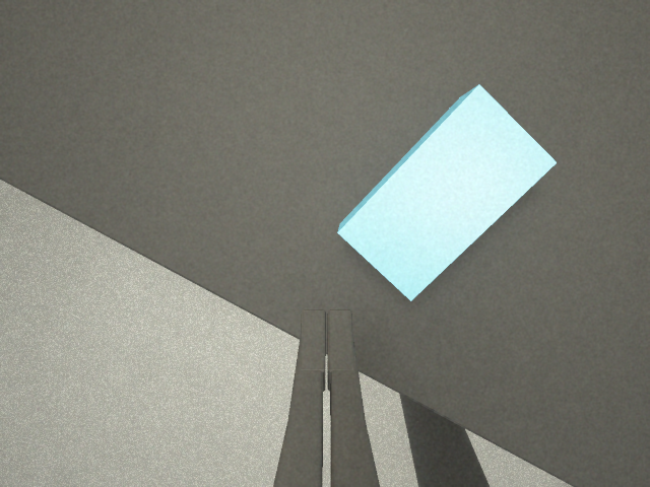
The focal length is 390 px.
what depth is the block at (445, 192) at
[mm] 154 millimetres
How far is the block at (445, 192) away from the surface at (64, 115)? [mm] 181 millimetres
Judge whether the surface at (111, 145) lies more than 100 millimetres away from the camera. Return a boolean. True
What's the distance from my viewpoint to the surface at (253, 9)? [mm] 171 millimetres
the camera and the surface at (543, 206) less than 100 millimetres apart? Return a boolean. False
depth of the surface at (459, 42)
[mm] 168 millimetres
which one closer to camera, the surface at (64, 115) or the surface at (39, 485)? The surface at (64, 115)
